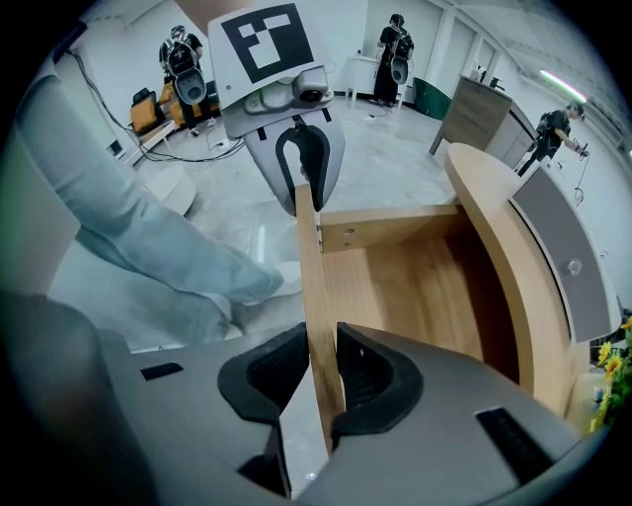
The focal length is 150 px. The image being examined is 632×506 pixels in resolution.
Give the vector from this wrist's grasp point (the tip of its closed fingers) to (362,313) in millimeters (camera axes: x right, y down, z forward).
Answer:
(49, 16, 48)

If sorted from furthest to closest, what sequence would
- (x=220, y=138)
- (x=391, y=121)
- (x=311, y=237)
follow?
(x=391, y=121), (x=220, y=138), (x=311, y=237)

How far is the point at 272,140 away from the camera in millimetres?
112

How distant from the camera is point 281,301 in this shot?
49.1cm

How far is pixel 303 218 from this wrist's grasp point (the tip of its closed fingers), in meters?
0.091

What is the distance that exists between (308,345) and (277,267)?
0.462 m

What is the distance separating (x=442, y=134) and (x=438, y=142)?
0.297 feet

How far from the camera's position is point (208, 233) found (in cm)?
59.8

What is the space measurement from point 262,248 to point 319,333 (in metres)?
0.548

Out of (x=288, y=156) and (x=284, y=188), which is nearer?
(x=284, y=188)

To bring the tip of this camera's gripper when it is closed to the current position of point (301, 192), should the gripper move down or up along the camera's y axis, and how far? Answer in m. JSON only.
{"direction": "up", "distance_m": 0.116}

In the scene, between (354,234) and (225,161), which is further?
(225,161)

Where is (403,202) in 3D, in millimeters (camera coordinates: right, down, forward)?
(433, -270, 743)

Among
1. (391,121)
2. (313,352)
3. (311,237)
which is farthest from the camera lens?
(391,121)

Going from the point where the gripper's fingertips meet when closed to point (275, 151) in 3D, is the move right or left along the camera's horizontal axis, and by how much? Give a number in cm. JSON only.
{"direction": "left", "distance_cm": 3.8}

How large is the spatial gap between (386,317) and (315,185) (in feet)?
0.558

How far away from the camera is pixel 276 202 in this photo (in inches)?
27.29

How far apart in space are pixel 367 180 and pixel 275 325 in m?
0.861

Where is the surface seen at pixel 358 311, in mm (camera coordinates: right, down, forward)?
(38, 67, 155)

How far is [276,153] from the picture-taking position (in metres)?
0.120

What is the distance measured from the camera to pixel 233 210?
66.2 cm

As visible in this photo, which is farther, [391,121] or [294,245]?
[391,121]

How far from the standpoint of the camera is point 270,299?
49.2cm

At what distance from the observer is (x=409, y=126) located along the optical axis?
4.703ft

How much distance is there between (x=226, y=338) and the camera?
0.375 m

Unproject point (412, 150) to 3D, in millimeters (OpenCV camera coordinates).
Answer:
(776, -890, 1060)

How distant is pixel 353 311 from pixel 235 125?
0.700ft
